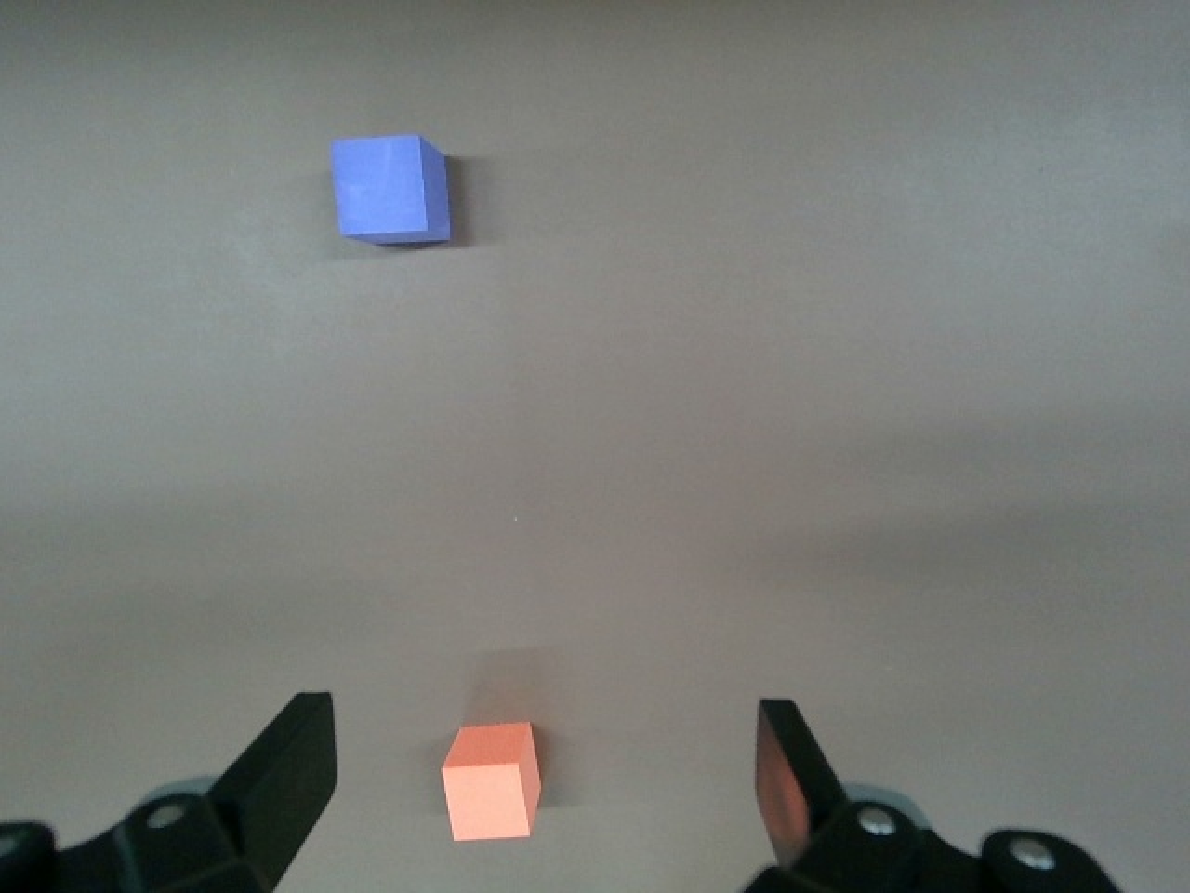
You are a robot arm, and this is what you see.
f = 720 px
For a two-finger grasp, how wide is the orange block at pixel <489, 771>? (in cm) Approx. 8 cm
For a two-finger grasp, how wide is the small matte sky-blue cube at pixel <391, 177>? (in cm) Approx. 7 cm
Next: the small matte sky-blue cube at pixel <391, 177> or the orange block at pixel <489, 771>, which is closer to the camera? The small matte sky-blue cube
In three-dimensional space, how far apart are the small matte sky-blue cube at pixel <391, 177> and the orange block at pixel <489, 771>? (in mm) Approx. 431 mm
